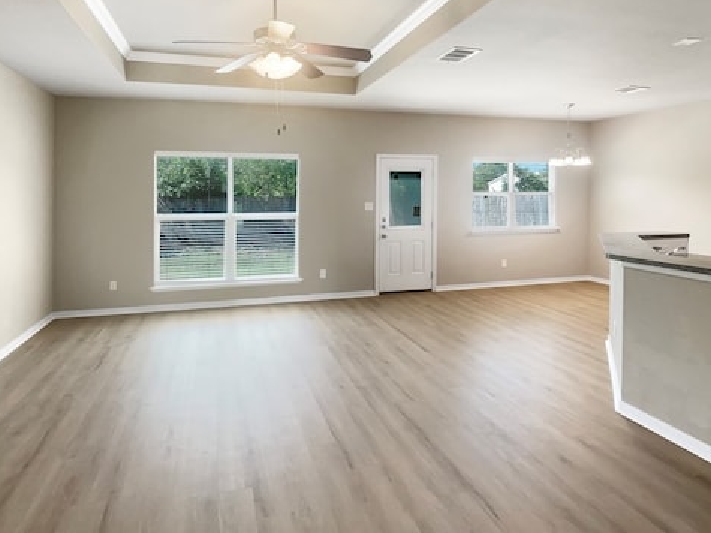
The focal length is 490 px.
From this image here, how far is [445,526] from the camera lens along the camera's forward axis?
7.07ft

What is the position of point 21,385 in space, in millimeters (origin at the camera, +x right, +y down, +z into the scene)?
(-2534, 897, 3727)

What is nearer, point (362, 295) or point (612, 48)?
point (612, 48)

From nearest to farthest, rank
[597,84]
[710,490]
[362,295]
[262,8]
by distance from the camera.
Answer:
1. [710,490]
2. [262,8]
3. [597,84]
4. [362,295]

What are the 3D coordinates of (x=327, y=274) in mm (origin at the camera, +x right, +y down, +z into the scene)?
(-397, 105, 6801)

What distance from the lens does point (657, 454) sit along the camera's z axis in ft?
9.03

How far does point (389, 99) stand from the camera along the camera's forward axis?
19.4 ft

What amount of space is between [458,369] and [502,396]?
0.60 metres

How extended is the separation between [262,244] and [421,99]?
278cm

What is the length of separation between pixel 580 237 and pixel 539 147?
169 centimetres

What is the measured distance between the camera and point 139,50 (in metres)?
4.82

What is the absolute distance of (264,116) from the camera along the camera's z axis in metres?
6.29

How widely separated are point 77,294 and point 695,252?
7873 mm

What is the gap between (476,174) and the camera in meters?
7.53

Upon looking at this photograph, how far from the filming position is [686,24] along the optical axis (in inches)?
135

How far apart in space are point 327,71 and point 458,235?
3.26m

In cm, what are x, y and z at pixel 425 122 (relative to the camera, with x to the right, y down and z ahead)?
(103, -213, 708)

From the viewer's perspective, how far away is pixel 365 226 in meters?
6.92

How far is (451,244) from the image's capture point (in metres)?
7.42

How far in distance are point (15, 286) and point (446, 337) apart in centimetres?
423

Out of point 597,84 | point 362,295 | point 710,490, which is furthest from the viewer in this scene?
point 362,295

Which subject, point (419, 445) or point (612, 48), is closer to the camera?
point (419, 445)
